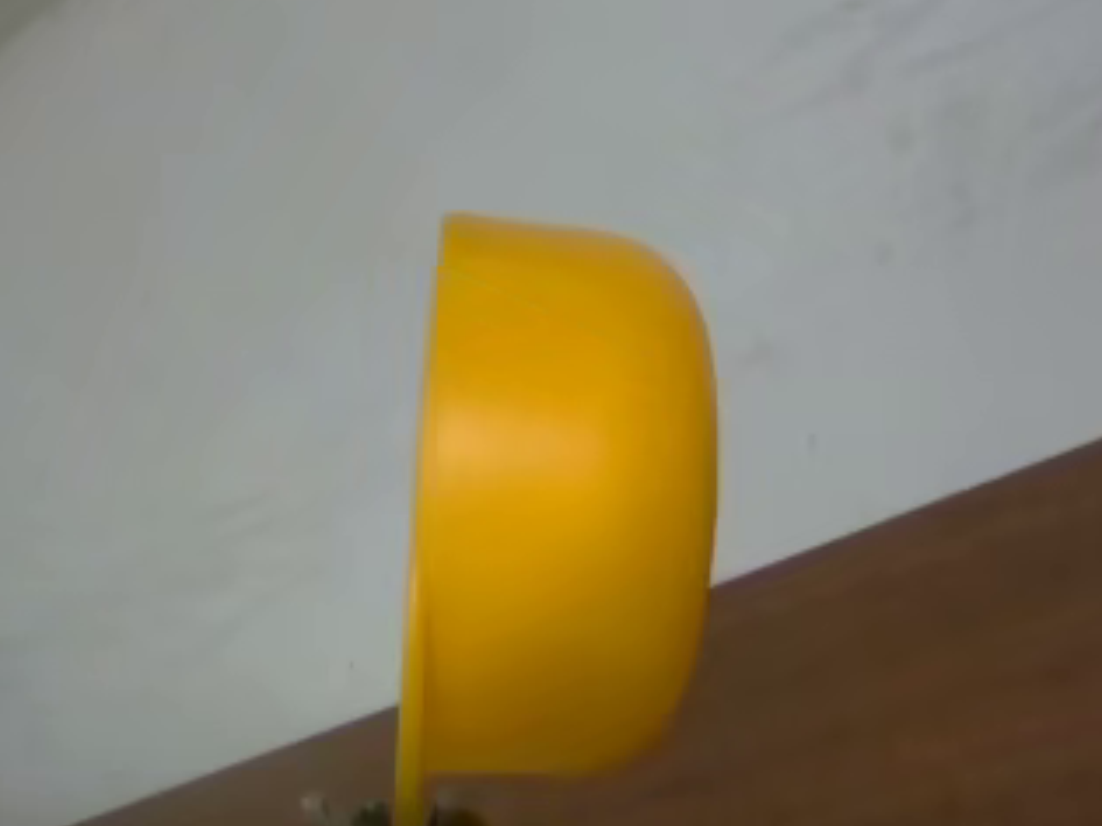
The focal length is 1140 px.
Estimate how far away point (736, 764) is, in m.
0.441
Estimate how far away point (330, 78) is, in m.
0.437
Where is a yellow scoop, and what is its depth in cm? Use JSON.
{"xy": [564, 484], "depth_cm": 9.3}
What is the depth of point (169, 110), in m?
0.456
